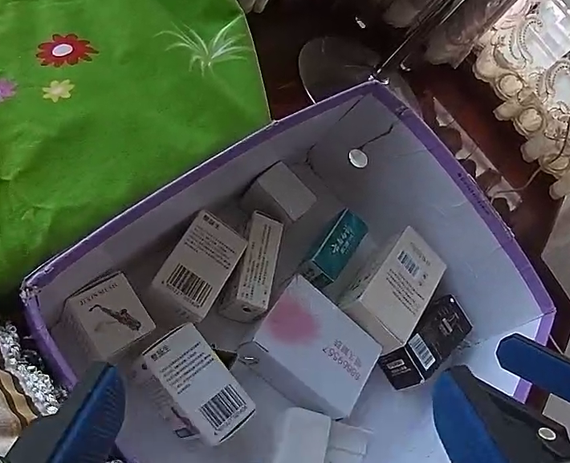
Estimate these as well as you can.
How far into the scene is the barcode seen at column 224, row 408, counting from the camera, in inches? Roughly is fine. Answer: 11 inches
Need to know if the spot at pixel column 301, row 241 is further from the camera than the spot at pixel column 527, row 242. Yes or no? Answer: no
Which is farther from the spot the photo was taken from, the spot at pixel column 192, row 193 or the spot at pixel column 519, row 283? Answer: the spot at pixel column 519, row 283
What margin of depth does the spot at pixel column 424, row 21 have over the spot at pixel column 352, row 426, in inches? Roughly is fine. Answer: 31 inches
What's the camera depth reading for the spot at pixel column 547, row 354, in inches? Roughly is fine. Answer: 8 inches
